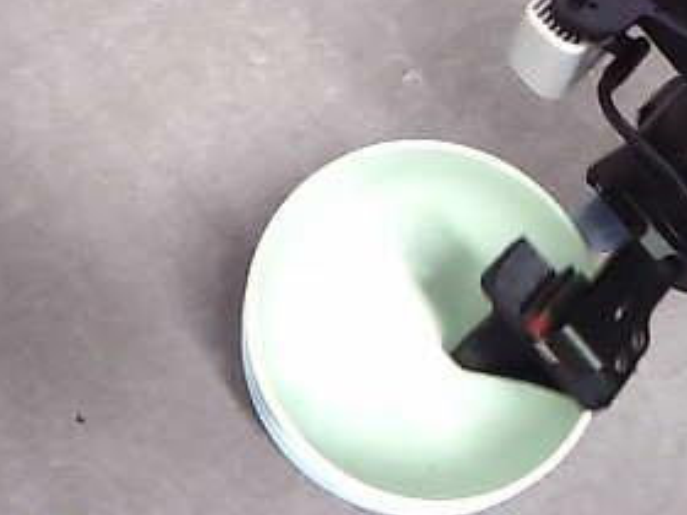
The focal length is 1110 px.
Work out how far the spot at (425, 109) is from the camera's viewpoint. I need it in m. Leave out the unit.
0.547

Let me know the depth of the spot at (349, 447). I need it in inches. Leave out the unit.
17.2

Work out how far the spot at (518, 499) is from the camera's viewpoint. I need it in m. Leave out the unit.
0.470

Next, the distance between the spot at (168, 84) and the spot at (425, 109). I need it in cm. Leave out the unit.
12.4

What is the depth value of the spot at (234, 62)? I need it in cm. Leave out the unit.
54.7

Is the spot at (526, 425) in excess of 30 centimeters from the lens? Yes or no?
yes

